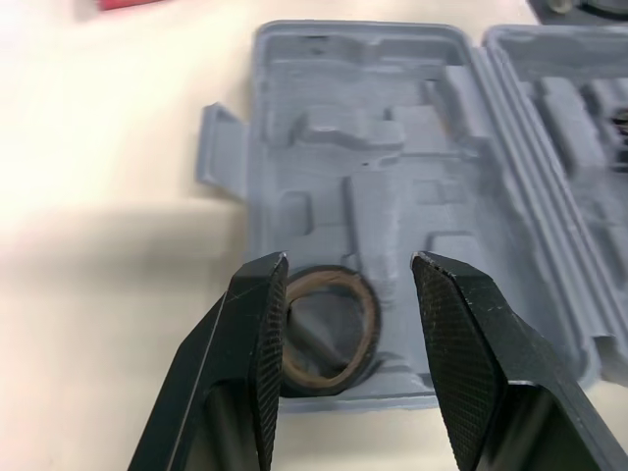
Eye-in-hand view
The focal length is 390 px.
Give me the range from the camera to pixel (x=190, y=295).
around 5.8 inches
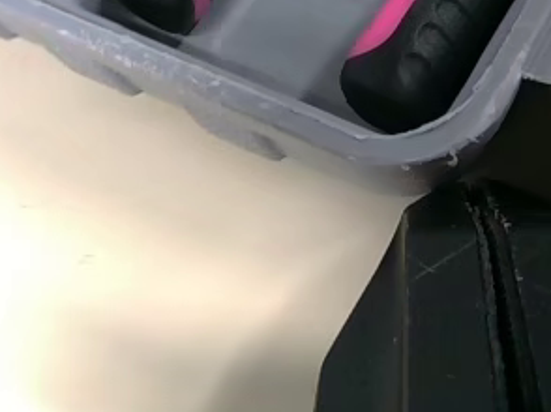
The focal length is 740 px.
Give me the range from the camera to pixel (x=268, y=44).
around 4.1 inches
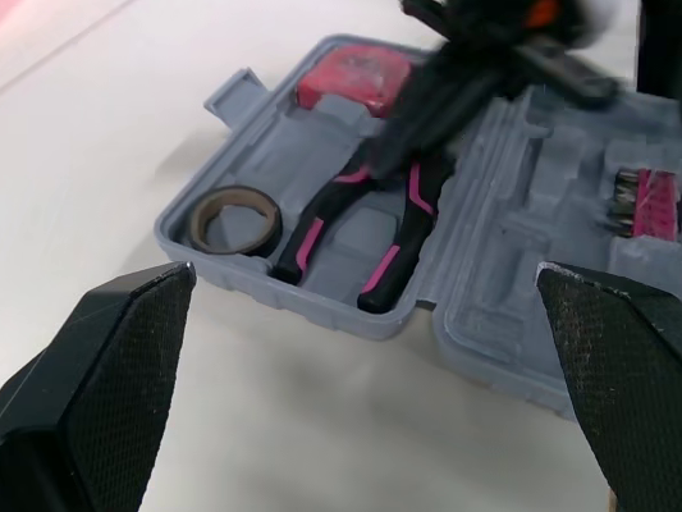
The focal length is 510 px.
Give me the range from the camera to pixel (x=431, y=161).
around 10.0 inches
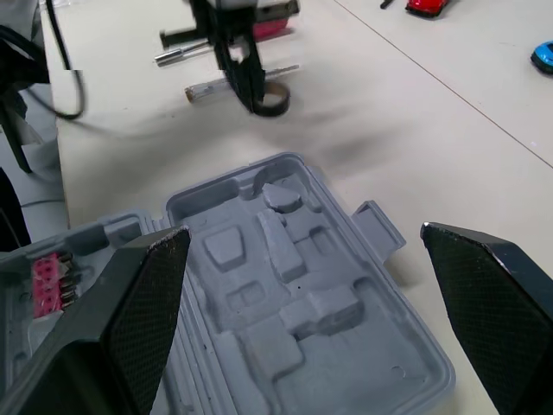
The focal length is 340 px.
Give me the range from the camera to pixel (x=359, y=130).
around 12.6 inches
